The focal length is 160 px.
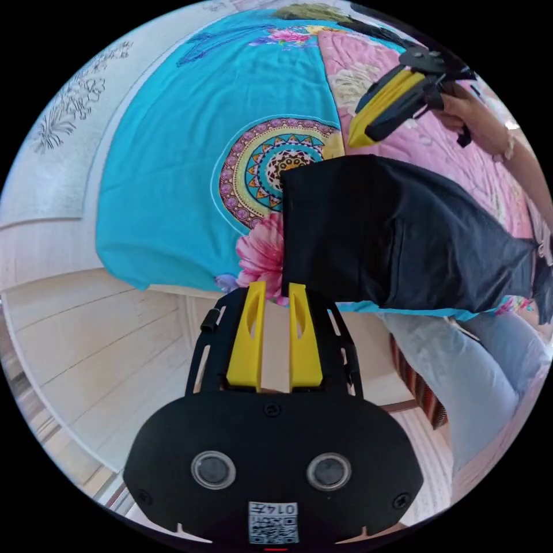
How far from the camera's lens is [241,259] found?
0.273m

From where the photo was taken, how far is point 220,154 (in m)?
0.237

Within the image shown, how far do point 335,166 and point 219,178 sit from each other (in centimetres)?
19.9

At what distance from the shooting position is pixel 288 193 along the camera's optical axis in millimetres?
224

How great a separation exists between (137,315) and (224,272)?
2.566ft

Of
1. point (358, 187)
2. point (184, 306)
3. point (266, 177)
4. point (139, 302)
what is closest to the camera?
point (358, 187)

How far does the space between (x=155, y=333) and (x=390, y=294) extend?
1.112 m

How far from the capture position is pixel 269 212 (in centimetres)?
25.6

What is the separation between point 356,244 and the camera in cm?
23.1

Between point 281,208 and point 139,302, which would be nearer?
point 281,208

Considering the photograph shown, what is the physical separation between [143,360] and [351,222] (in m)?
1.119

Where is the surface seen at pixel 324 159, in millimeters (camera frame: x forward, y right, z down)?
(228, 75, -210)

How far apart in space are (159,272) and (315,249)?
0.350 metres

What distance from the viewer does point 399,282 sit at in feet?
0.755

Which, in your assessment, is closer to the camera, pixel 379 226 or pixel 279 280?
pixel 379 226

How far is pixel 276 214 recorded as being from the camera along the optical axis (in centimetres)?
25.7

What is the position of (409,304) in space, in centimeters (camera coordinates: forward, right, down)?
(25.1, 24.6, 4.4)

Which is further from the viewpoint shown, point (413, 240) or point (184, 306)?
point (184, 306)

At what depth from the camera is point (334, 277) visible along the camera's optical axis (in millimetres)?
252

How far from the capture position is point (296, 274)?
26.1cm

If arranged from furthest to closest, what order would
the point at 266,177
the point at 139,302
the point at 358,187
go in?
the point at 139,302 → the point at 266,177 → the point at 358,187

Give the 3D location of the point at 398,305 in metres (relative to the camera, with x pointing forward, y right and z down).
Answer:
(0.250, 0.215, 0.043)

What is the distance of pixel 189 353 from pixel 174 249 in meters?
1.122
